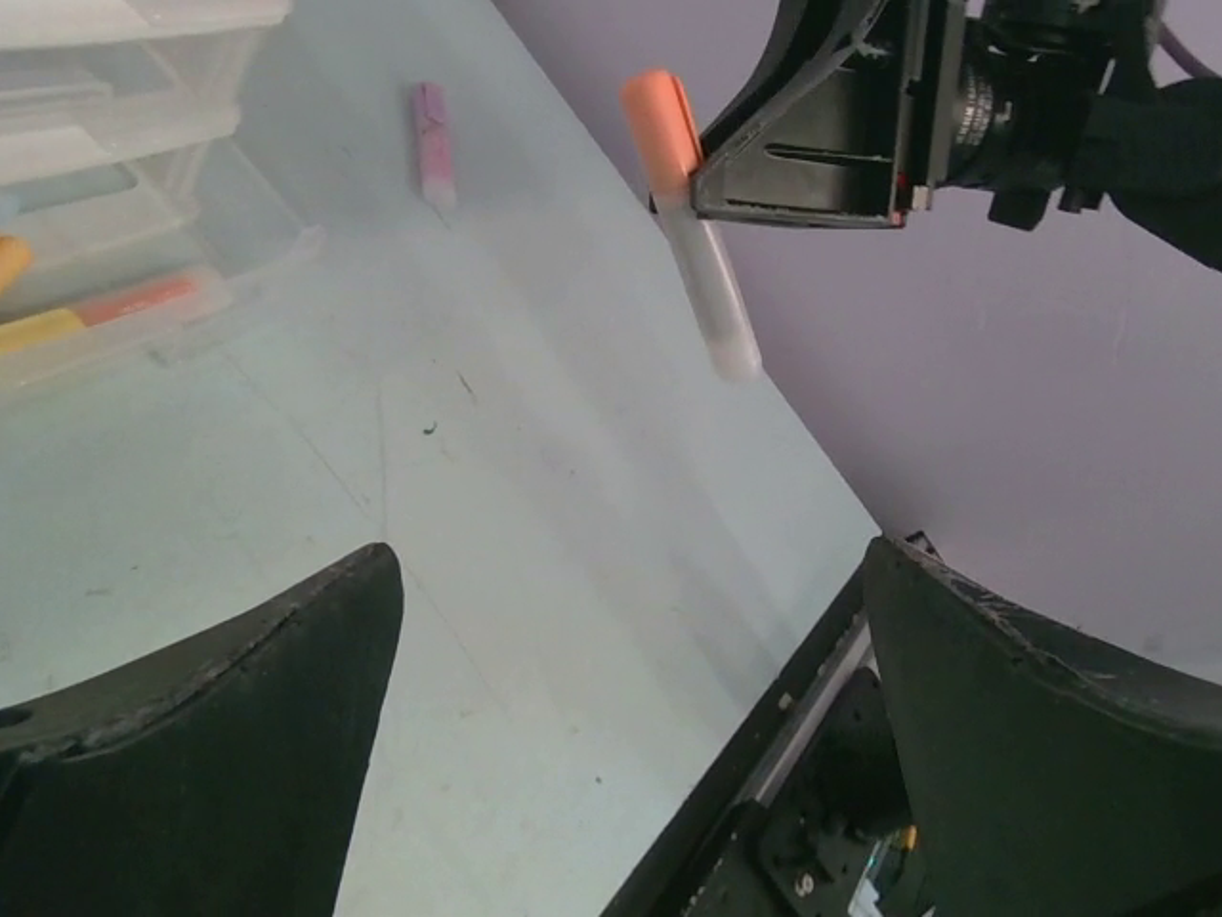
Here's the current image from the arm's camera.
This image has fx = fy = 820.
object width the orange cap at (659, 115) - 21 mm
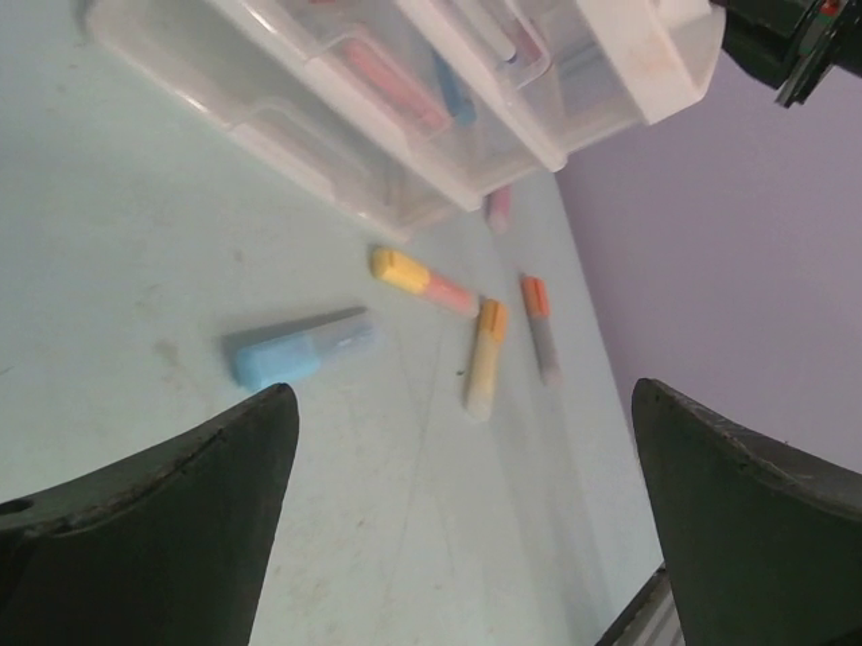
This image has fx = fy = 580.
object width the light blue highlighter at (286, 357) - 24 mm
